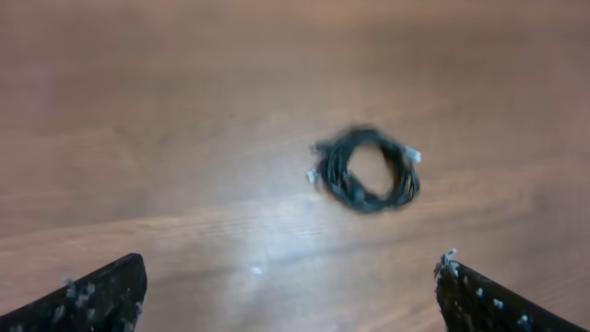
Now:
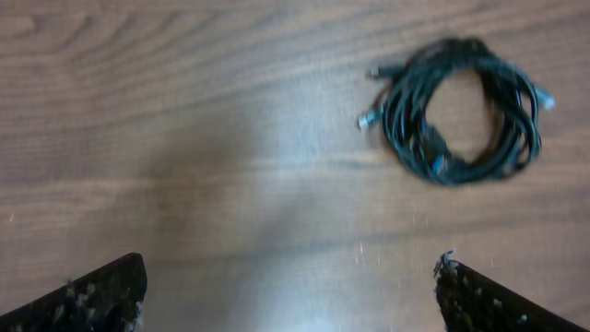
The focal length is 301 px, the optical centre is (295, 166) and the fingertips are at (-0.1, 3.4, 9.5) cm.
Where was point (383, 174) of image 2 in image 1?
[328, 208]
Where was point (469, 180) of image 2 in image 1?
[382, 206]
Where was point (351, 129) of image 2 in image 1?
[304, 181]
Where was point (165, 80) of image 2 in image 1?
[189, 158]
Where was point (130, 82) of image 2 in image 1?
[168, 160]
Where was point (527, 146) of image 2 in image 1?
[411, 184]
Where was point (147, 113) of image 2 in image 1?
[178, 178]
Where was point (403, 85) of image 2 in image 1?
[332, 153]
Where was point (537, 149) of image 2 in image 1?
[417, 186]
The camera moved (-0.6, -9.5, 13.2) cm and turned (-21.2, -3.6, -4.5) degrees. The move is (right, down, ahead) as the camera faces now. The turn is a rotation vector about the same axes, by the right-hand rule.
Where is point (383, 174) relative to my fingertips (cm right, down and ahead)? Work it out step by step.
In image 1: (328, 208)
Lens distortion: small
Corrected for the turn = (328, 208) rotated by (21.2, 3.6, 4.5) degrees = (349, 98)
Disparity in y = 98 - 174 = -76 px
Pixels from centre = 98 - 166 = -68 px
Depth = (focal length × move down - pixels from centre × move ahead) / disparity = (301 × (-9.5) - (-68) × 13.2) / (-76) = (-2859.5 - (-897.6)) / (-76) = -1961.9 / (-76) = 25.8 cm
Right of the camera = (x - centre x) × depth / focal length = (383 - 295) × 25.8 / 301 = 7.5 cm
Down from the camera = (y - centre y) × depth / focal length = (174 - 166) × 25.8 / 301 = 0.7 cm
Offset = (right, down, depth) - fingertips = (7.5, 0.7, 25.8) - (-0.1, 3.4, 9.5) = (7.6, -2.7, 16.3) cm
Between the fingers? no
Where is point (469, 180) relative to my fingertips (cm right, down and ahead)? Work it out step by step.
In image 1: (382, 206)
Lens distortion: small
Corrected for the turn = (382, 206) rotated by (21.2, 3.6, 4.5) degrees = (406, 101)
Disparity in y = 101 - 180 = -79 px
Pixels from centre = 101 - 166 = -65 px
Depth = (focal length × move down - pixels from centre × move ahead) / disparity = (301 × (-9.5) - (-65) × 13.2) / (-79) = (-2859.5 - (-858)) / (-79) = -2001.5 / (-79) = 25.3 cm
Right of the camera ≈ 14.8 cm
Down from the camera ≈ 1.2 cm
Offset = (right, down, depth) - fingertips = (14.8, 1.2, 25.3) - (-0.1, 3.4, 9.5) = (14.9, -2.2, 15.8) cm
Between the fingers? no
